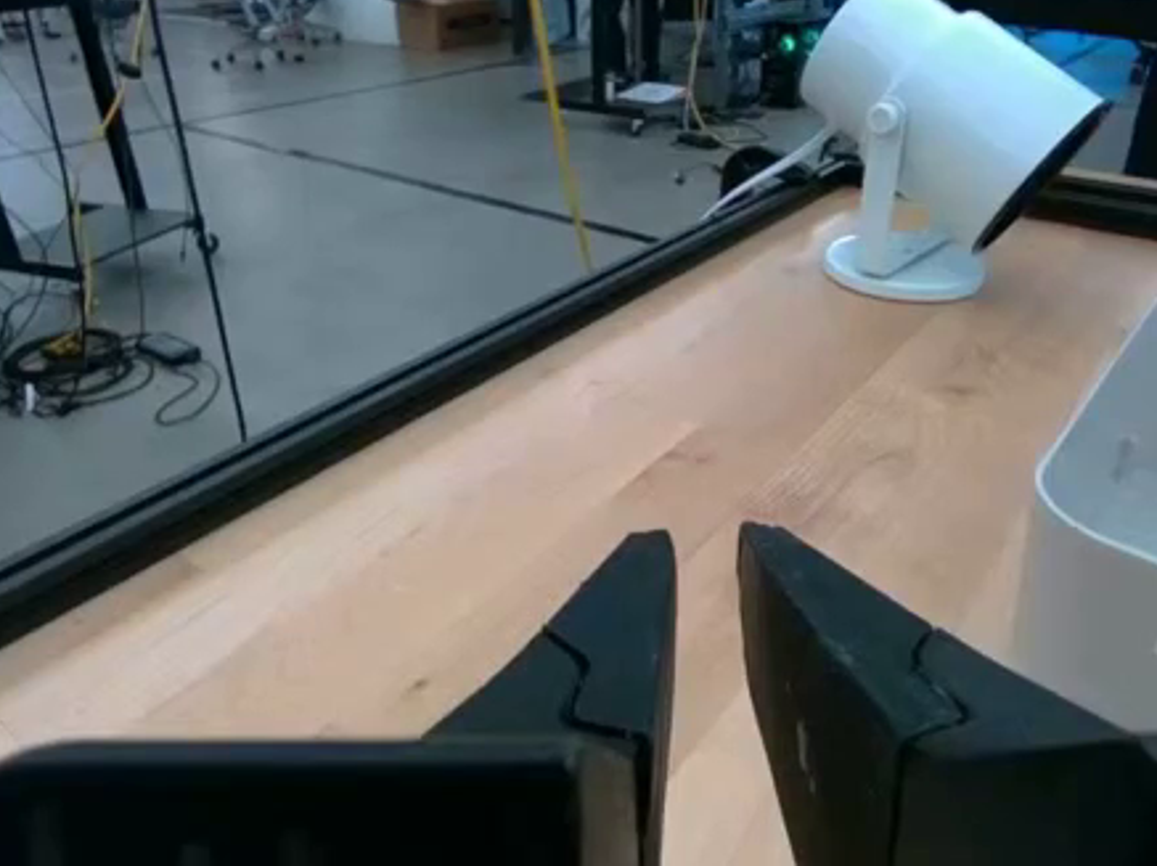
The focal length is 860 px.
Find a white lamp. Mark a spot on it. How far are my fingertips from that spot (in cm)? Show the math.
Where the fingertips would meet: at (698, 547), depth ≈ 11.0 cm
White lamp: at (967, 115), depth ≈ 47.4 cm
Ahead = object depth − fingertip depth = 47.4 − 11.0 = 36.4 cm
Right of the fingertips ≈ 18.4 cm
Down from the fingertips ≈ -17.6 cm
Straight-line distance = √(ahead² + right² + down²) = √(36.4² + 18.4² + (-17.6)²) = 44.4 cm
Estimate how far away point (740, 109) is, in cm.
367.6
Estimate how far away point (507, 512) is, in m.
0.354
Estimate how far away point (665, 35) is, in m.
4.000
